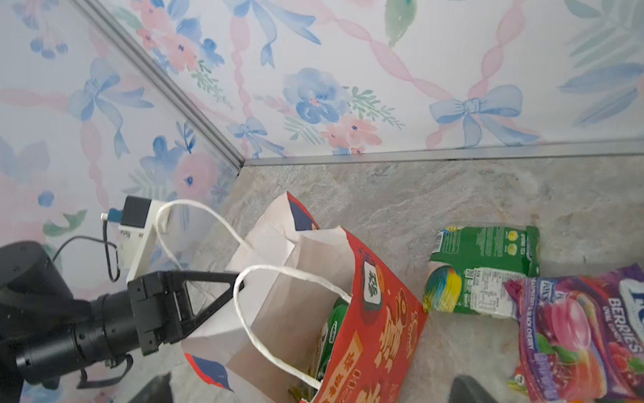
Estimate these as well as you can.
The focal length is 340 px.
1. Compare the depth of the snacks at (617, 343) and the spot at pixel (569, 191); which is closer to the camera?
The snacks at (617, 343).
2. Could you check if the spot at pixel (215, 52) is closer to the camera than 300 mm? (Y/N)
N.
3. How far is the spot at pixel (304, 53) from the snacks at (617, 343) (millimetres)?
586 mm.
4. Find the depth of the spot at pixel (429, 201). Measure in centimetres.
61.5 cm.
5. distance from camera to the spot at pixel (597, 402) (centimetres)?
35.1 cm.
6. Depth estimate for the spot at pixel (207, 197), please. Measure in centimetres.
99.4 cm.
